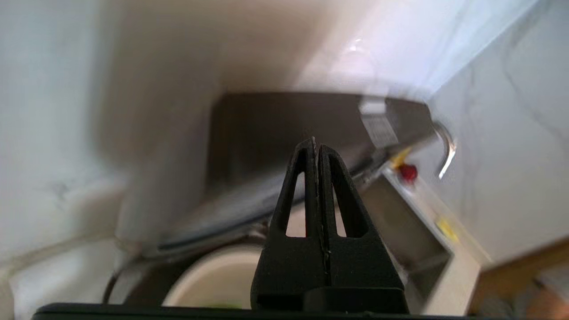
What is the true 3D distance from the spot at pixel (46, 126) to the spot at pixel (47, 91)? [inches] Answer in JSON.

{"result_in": 1.5}

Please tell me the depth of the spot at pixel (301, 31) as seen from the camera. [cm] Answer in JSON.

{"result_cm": 29.5}

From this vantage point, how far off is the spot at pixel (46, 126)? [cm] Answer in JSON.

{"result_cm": 23.3}

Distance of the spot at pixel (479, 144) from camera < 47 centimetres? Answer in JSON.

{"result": false}

